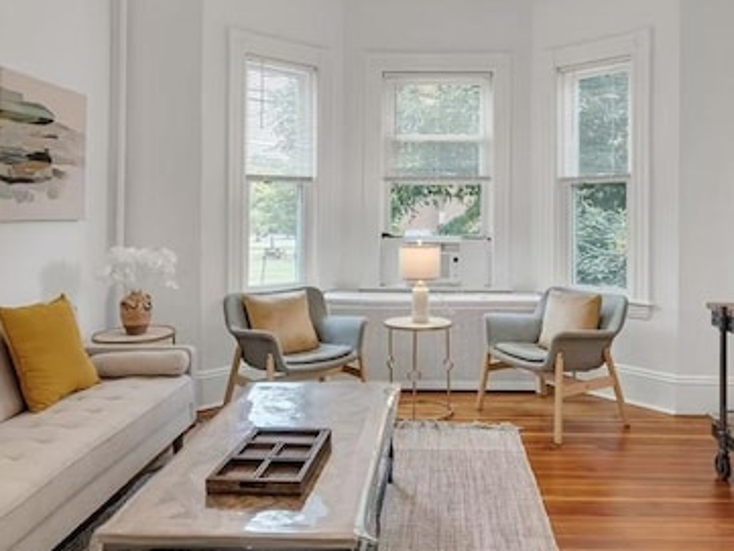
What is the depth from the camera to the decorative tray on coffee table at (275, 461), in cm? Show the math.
Edge pixels: (207, 492), (330, 431)
Physical size across the view ≈ 42.4 cm
Size in pixels = √((330 − 207)² + (492 − 431)²) = 137 px
Focal length ≈ 730 px
Distance = focal length × physical size ÷ size in pixels = 730 × 42.4 ÷ 137 = 225.9 cm
